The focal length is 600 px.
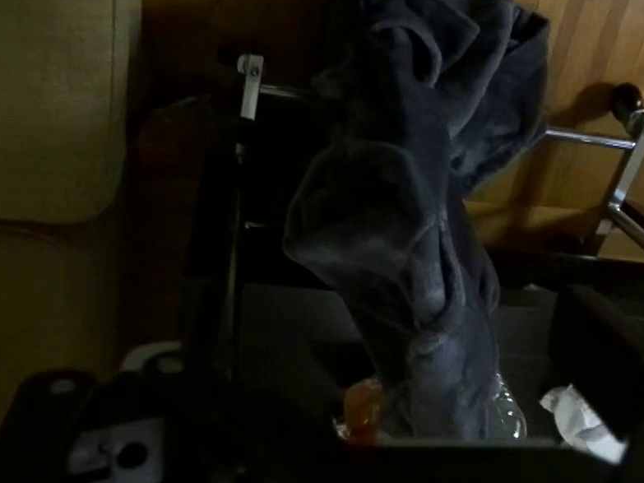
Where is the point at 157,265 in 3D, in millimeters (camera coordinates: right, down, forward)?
(-346, 50, 1244)

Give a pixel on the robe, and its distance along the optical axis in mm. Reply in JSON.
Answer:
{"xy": [401, 185], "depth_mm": 476}

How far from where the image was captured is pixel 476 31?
106.2 cm

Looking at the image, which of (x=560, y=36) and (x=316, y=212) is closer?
(x=316, y=212)

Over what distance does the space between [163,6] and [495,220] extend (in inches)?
30.69

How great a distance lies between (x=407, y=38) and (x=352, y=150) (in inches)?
10.49

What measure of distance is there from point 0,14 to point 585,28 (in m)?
0.972

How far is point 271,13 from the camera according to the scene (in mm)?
1091

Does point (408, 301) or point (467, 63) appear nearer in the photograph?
point (408, 301)

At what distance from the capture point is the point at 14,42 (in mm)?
606

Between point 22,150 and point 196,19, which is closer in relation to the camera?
point 22,150

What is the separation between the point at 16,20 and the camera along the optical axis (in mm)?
596

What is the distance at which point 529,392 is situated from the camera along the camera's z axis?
35.98 inches

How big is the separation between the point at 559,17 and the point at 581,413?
68.8 centimetres

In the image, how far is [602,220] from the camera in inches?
46.66

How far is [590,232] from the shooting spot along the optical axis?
123.5cm

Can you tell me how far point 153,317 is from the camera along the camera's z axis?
128.0 cm

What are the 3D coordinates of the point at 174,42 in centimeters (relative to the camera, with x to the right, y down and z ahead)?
(-27.3, -36.9, 109.7)
